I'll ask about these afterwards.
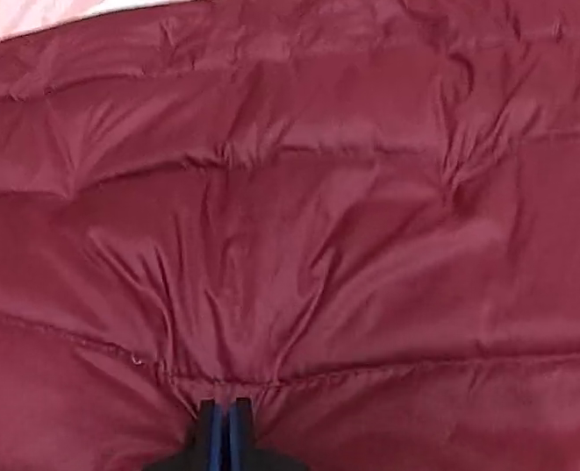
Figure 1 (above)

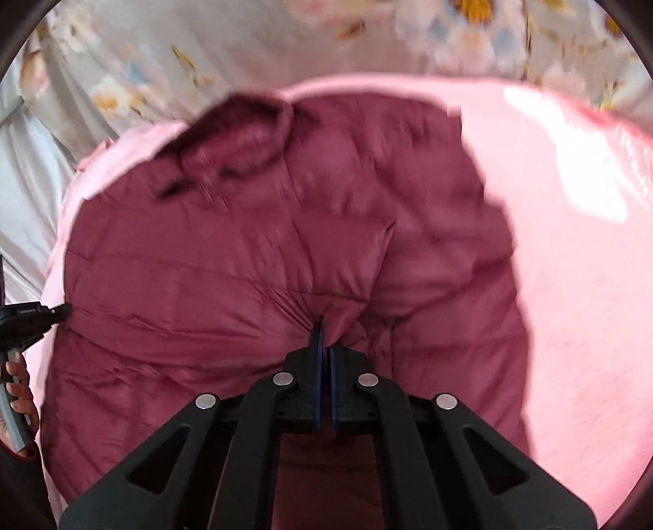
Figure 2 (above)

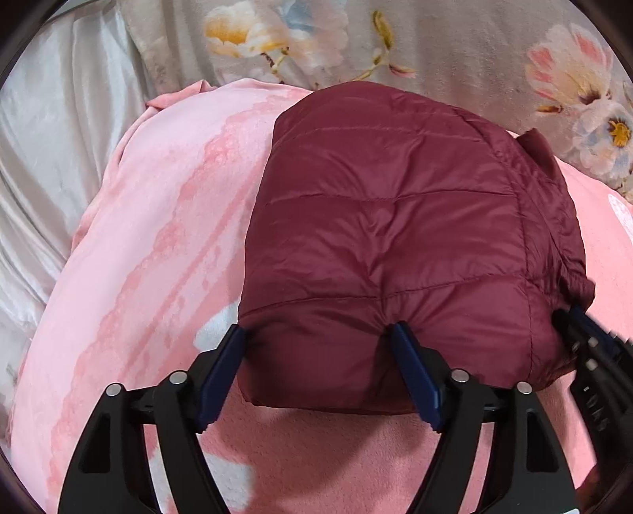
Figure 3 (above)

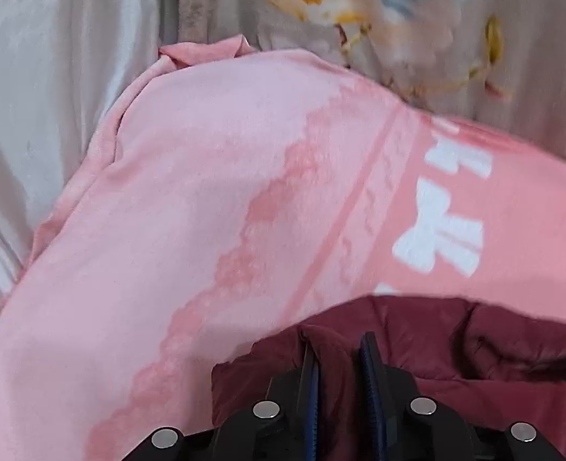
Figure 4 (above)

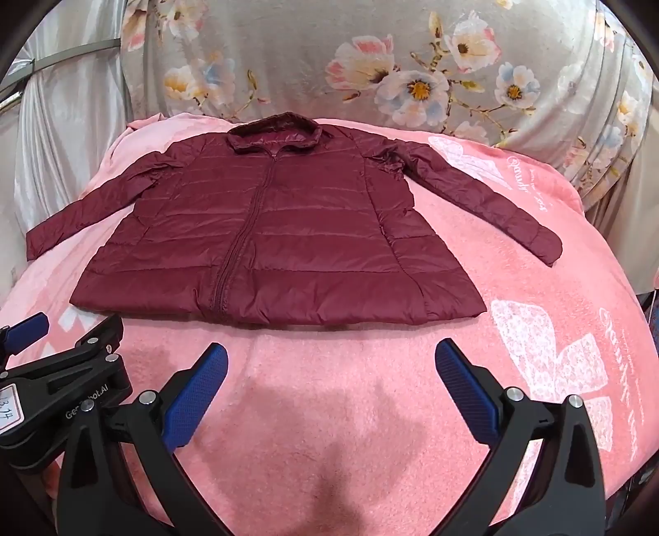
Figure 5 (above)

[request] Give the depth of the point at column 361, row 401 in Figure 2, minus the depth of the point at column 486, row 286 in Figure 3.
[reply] -3.3 centimeters
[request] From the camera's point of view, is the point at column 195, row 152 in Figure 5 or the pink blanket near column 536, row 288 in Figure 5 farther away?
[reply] the point at column 195, row 152 in Figure 5
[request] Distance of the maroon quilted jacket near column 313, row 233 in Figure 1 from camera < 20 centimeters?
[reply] yes
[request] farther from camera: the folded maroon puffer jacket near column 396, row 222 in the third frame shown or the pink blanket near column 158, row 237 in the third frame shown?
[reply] the pink blanket
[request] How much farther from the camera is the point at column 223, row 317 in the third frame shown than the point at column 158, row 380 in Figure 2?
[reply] 5.4 centimeters
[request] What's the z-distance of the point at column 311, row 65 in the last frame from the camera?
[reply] 51.0 centimeters
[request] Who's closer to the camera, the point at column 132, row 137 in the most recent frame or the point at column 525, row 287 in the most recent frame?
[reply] the point at column 525, row 287 in the most recent frame
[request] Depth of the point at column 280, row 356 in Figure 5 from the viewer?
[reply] 21.1 centimeters
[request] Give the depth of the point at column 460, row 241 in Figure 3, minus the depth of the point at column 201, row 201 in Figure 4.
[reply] -19.1 centimeters
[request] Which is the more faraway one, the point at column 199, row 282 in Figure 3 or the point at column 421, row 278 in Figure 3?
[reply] the point at column 199, row 282 in Figure 3
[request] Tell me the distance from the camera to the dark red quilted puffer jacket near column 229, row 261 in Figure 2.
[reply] 15.2 centimeters
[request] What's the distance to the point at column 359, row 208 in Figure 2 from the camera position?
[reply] 15.3 centimeters
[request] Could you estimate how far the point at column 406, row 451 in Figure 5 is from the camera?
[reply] 15.3 centimeters
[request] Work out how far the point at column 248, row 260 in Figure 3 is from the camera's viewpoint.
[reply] 14.2 centimeters
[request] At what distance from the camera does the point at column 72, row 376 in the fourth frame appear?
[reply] 21.0 centimeters
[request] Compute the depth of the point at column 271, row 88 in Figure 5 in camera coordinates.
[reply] 58.7 centimeters
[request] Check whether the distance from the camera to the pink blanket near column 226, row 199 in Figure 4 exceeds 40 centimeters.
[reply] no
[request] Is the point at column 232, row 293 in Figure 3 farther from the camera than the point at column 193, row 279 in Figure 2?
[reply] yes
